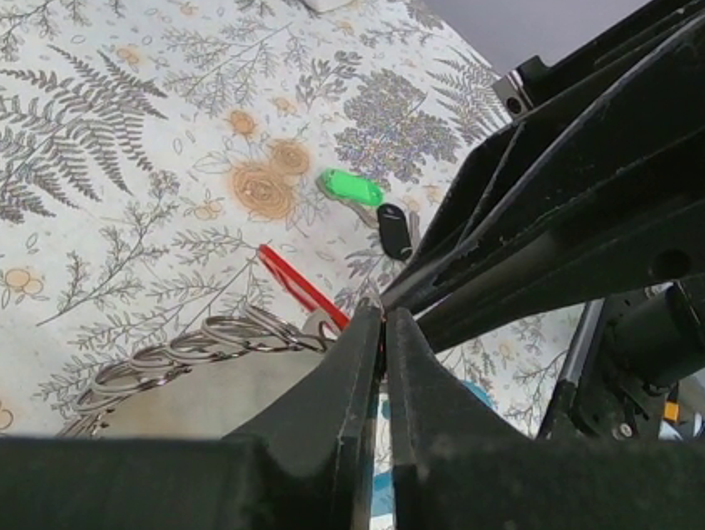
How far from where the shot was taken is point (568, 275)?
6.10 inches

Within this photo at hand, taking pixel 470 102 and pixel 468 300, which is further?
pixel 470 102

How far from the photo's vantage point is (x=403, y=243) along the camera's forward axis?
1.447 ft

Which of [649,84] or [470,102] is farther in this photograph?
[470,102]

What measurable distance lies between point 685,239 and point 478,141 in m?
0.442

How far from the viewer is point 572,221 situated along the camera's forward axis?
0.511 ft

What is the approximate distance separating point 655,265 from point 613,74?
4.9 centimetres

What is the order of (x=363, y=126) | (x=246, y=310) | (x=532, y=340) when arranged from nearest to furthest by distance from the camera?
1. (x=246, y=310)
2. (x=532, y=340)
3. (x=363, y=126)

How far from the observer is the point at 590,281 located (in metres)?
0.155

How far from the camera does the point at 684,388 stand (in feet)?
1.730

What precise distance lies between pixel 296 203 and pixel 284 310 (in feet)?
0.269

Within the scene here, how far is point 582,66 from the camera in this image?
0.184 meters

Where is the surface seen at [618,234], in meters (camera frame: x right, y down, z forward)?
(0.063, -0.007, 0.149)

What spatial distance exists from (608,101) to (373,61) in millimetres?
439

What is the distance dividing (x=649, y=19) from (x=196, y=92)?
0.325 meters

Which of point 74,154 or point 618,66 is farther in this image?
point 74,154

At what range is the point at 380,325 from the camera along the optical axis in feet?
0.449

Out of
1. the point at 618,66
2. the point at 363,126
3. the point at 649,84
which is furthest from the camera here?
the point at 363,126

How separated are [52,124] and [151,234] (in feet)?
0.267

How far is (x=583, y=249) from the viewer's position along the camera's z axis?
15.3cm

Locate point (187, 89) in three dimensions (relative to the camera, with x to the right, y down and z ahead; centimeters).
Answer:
(-10.6, -11.4, 42.4)

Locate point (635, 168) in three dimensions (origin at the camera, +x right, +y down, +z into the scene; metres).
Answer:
(0.066, -0.023, 0.146)

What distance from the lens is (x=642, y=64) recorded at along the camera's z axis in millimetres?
136
